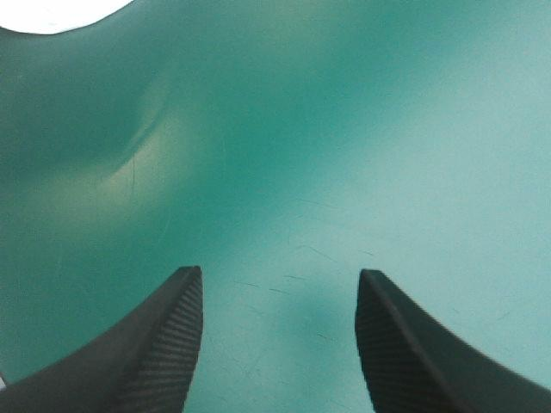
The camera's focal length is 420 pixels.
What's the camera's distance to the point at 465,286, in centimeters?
The camera is 34.8 cm from the point at 465,286.
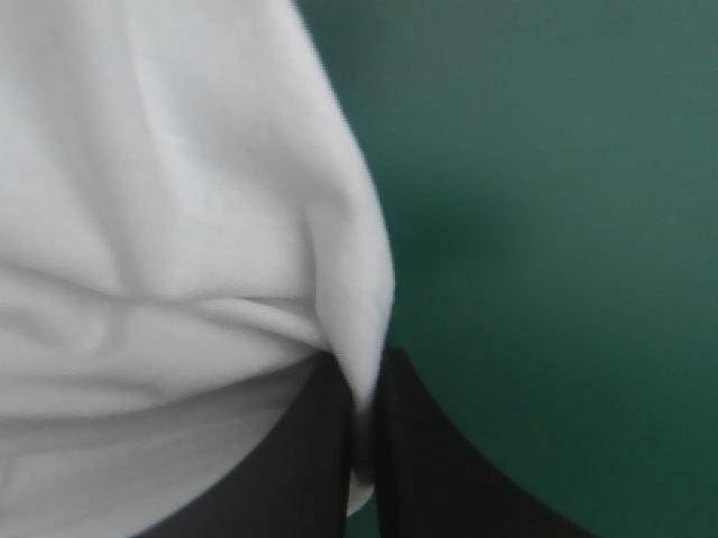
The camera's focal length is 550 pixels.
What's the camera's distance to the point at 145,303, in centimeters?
The camera is 11.7 cm from the point at 145,303.
